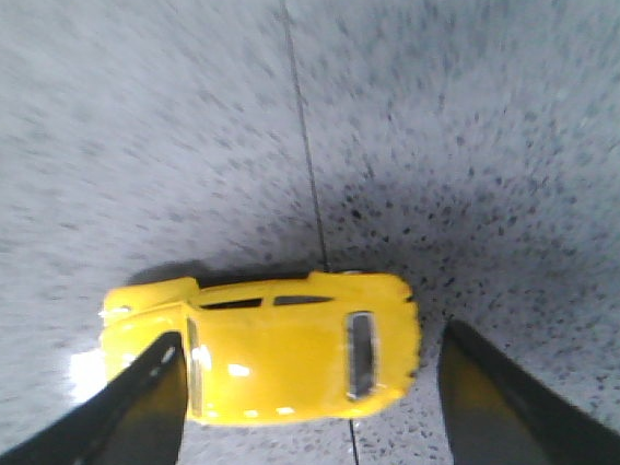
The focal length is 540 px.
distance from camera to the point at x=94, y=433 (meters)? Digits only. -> 0.076
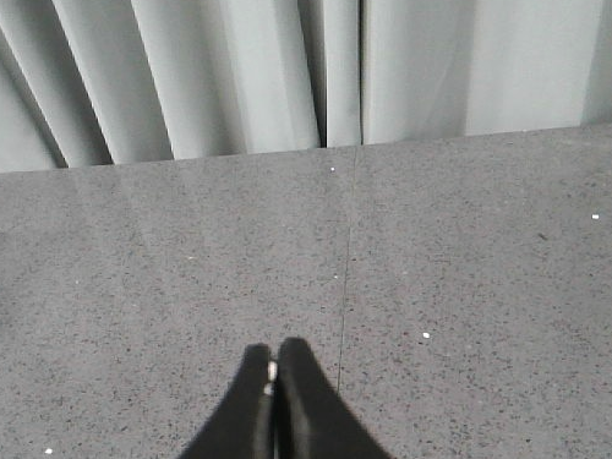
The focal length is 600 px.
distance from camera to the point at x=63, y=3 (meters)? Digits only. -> 0.650
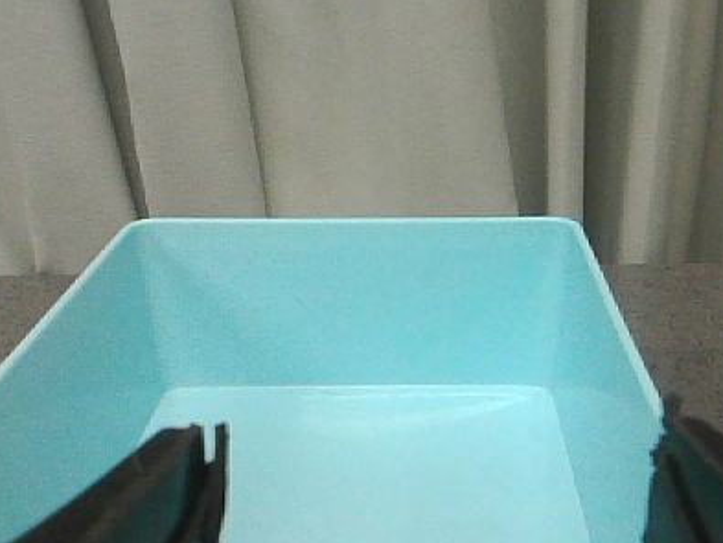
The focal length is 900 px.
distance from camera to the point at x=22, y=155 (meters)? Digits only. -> 0.643
